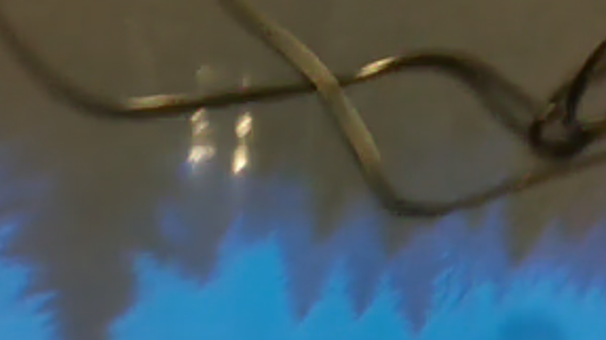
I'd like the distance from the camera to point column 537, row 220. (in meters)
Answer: 0.394 m
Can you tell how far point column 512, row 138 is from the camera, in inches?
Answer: 15.6 in
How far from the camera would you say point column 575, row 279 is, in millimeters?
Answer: 393 mm
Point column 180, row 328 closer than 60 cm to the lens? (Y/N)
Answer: Y
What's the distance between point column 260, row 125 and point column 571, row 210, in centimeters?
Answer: 13.4 cm
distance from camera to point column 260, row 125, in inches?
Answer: 15.3 in
